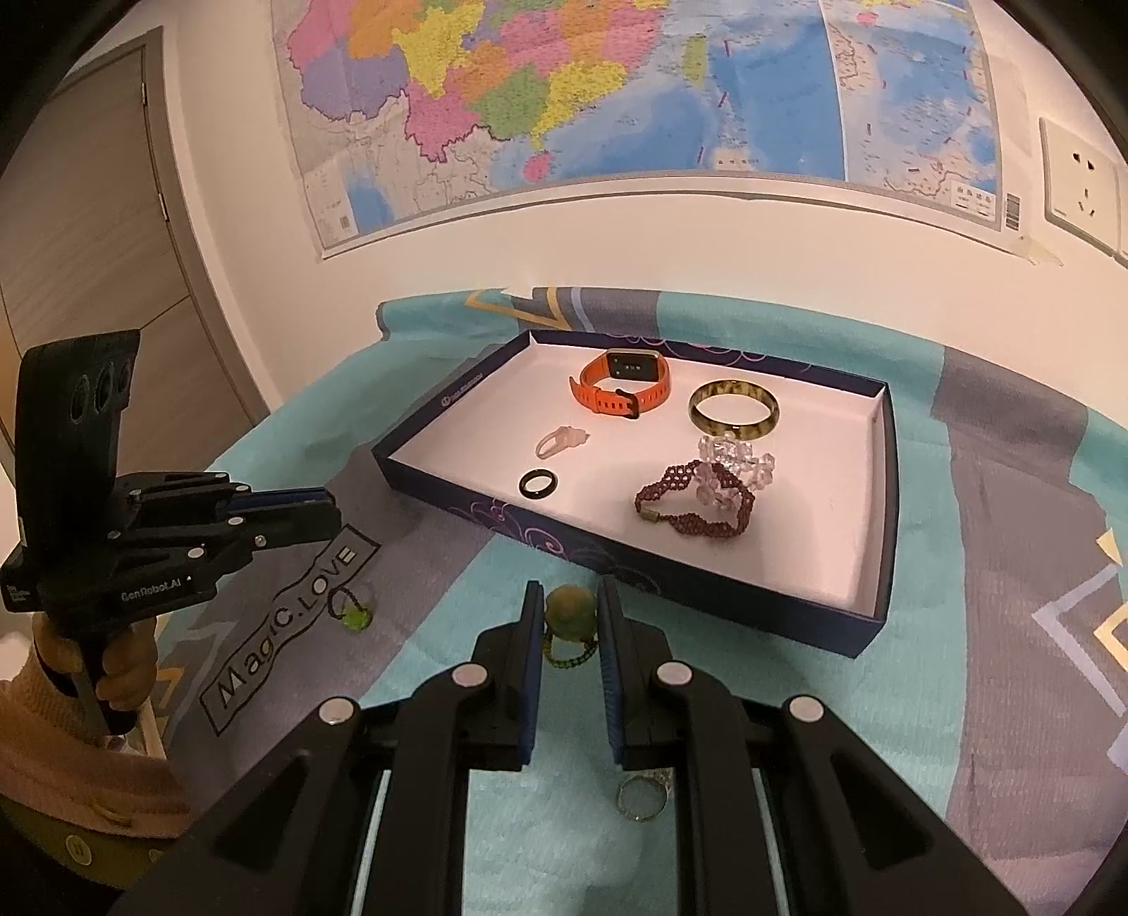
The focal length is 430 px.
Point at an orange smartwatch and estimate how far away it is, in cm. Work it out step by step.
Pixel: (617, 363)
Endpoints: (569, 384), (670, 384)
Size in the image = 670 - 569 = 101 px
Actual size: about 7.2 cm
Depth = focal length * actual size / size in the image = 430 * 7.2 / 101 = 30.7 cm
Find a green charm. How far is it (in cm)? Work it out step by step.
Pixel: (569, 605)
Endpoints: (571, 584), (571, 641)
Size in the image = 641 - 584 = 57 px
Actual size: about 1.7 cm
Depth = focal length * actual size / size in the image = 430 * 1.7 / 57 = 12.8 cm
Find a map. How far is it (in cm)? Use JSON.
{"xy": [479, 128], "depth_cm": 32.7}
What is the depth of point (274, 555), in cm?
25.5
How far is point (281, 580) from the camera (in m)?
0.236
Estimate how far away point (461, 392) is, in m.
0.323
